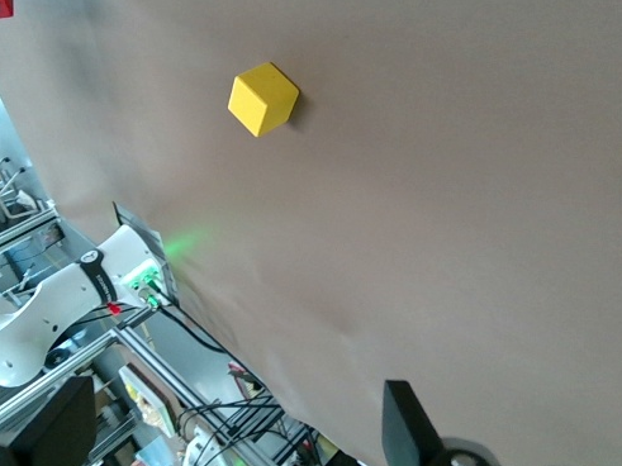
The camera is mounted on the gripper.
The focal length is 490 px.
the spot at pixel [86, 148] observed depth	41.8 inches
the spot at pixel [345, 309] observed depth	26.3 inches
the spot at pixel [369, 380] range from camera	28.5 inches
